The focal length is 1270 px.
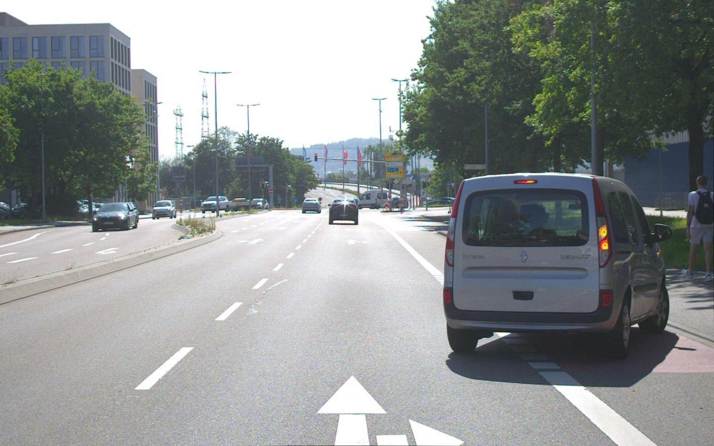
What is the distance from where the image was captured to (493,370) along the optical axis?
1146cm

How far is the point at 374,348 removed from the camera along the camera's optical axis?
13192mm

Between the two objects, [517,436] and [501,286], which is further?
[501,286]

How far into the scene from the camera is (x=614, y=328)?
11588mm

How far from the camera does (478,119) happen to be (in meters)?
71.2

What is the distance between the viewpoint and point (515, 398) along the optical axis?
9.81m

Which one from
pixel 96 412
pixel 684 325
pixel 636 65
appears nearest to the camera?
pixel 96 412

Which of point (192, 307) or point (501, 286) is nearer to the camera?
point (501, 286)

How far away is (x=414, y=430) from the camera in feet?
27.8

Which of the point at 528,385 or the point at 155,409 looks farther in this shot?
the point at 528,385

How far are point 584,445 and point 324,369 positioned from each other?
3.87m

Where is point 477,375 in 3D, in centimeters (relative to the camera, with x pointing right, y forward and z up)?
(107, 1117, -136)

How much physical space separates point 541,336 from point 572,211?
1488mm

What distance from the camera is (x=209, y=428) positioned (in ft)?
27.6

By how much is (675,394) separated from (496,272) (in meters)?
2.29

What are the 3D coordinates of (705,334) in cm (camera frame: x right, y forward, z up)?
(407, 1478, -134)

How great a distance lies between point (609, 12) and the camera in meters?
30.9

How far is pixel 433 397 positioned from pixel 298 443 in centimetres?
204

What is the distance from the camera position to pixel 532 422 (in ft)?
29.2

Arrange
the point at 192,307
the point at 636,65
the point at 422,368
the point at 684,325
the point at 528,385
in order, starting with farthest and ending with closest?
the point at 636,65
the point at 192,307
the point at 684,325
the point at 422,368
the point at 528,385

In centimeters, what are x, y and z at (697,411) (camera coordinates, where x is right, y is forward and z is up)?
(251, 933, -141)

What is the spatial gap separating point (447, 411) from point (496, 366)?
2490 millimetres

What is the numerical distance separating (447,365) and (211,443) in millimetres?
4225
